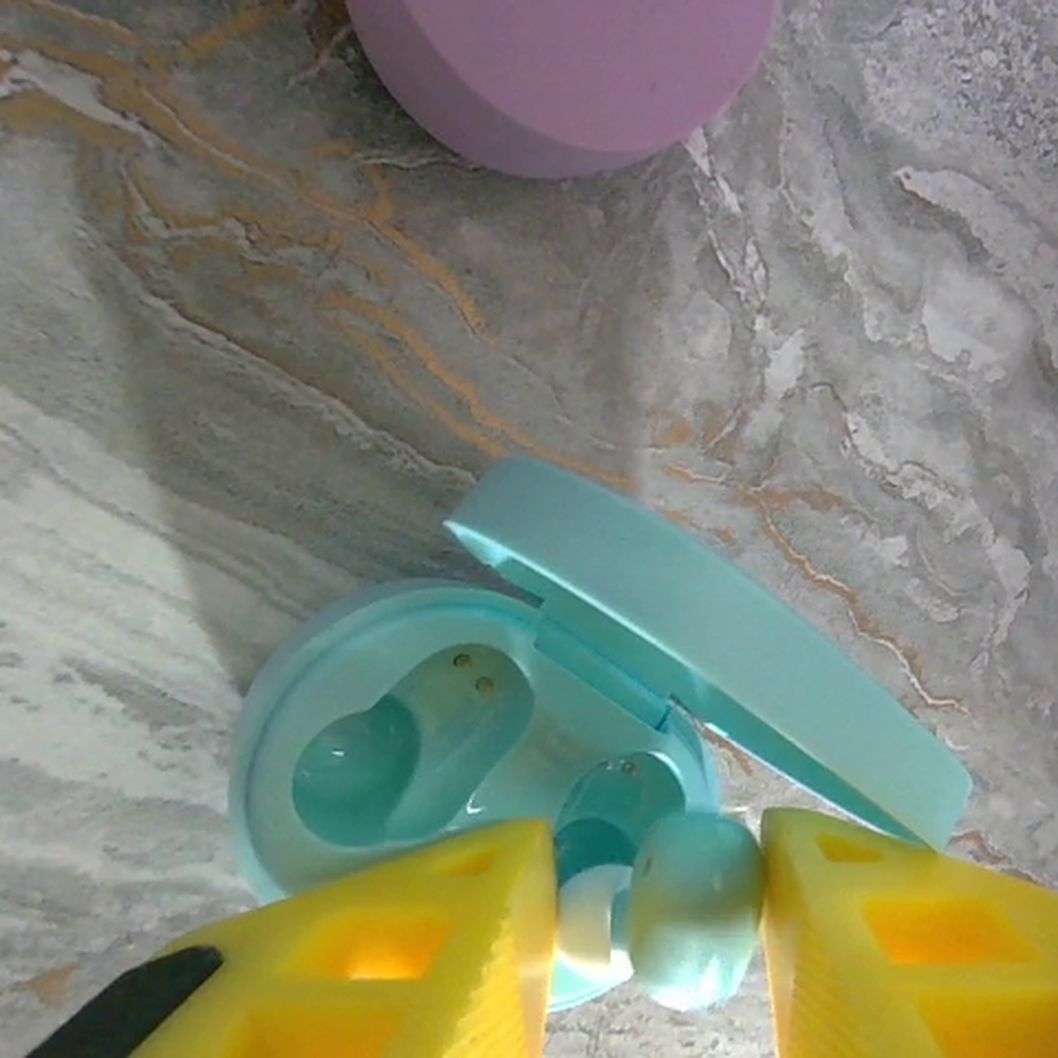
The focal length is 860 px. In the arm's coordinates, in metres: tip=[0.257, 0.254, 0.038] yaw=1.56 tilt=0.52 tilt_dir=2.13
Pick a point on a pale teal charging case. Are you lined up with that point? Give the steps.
Pale teal charging case: at (428, 710)
Spot straight below the gripper: (658, 855)
Offset right in the picture ≈ -0.021 m
Offset up in the picture ≈ 0.017 m
Picture right, in the arm's axes = (cos(yaw), sin(yaw)) = (cos(1.56), sin(1.56)) = (0.011, 1.000)
Picture up, in the arm's axes = (-sin(yaw), cos(yaw)) = (-1.000, 0.011)
Move = offset right · picture right + offset up · picture up = -0.021 · (0.011, 1.000) + 0.017 · (-1.000, 0.011) = (-0.017, -0.021) m
New position = tip + move = (0.257, 0.254) + (-0.017, -0.021) = (0.240, 0.233) m
Length of the move = √((-0.017)² + (-0.021)²) = 0.027 m
Lined up (within 0.02 m)? 0.027 ≥ 0.02, so no
